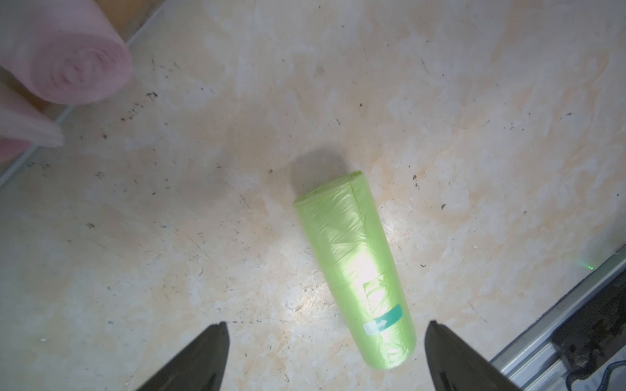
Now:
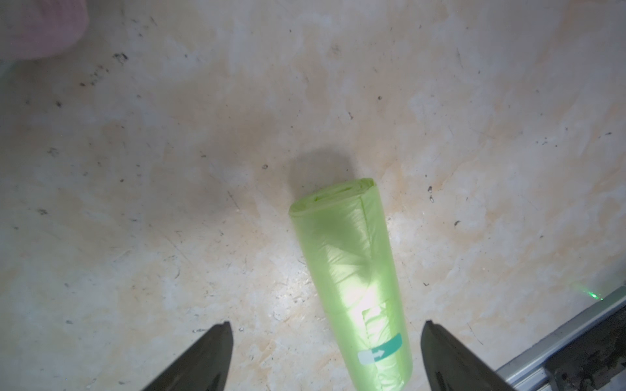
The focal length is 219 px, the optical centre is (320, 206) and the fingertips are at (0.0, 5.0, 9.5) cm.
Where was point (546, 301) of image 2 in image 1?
[541, 275]
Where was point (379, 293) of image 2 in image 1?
[376, 267]
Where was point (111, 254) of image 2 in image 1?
[145, 258]
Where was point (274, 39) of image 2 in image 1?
[270, 68]
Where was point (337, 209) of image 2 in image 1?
[331, 196]
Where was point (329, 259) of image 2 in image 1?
[329, 239]
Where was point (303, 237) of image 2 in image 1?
[306, 224]
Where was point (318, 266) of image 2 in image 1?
[320, 247]
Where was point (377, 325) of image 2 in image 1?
[377, 296]
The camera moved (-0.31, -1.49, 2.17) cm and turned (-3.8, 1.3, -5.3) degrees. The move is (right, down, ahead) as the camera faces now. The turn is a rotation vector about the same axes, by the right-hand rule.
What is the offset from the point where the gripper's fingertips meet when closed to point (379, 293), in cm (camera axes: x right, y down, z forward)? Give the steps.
In image 1: (376, 267)
Lens distortion: small
With the camera's turn undone = (376, 267) rotated by (3.8, -1.3, 5.3) degrees = (365, 256)
Disparity in y = 256 - 293 = -37 px
Pixels from centre = 256 - 206 = 50 px
Depth = (focal length · move down - pixels from centre · move ahead) / disparity = (219 · (-1.49) - 50 · 2.17) / (-37) = (-326.31 - 108.5) / (-37) = -434.81 / (-37) = 11.8 cm
Right of the camera ≈ 3.1 cm
Down from the camera ≈ 4.3 cm
From the fingertips = (right, down, depth) - fingertips = (3.1, 4.3, 11.8) - (0.0, 5.0, 9.5) = (3.1, -0.7, 2.3) cm
Between the fingers? no
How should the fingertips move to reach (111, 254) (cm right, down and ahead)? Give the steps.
In image 1: (145, 258)
Lens distortion: small
With the camera's turn undone = (145, 258) rotated by (3.8, -1.3, 5.3) degrees = (135, 227)
Disparity in y = 227 - 254 = -27 px
Pixels from centre = 227 - 206 = 21 px
Depth = (focal length · move down - pixels from centre · move ahead) / disparity = (219 · (-1.49) - 21 · 2.17) / (-27) = (-326.31 - 45.57) / (-27) = -371.88 / (-27) = 13.8 cm
Right of the camera ≈ -13.2 cm
Down from the camera ≈ 2.8 cm
From the fingertips = (right, down, depth) - fingertips = (-13.2, 2.8, 13.8) - (0.0, 5.0, 9.5) = (-13.2, -2.2, 4.3) cm
Between the fingers? no
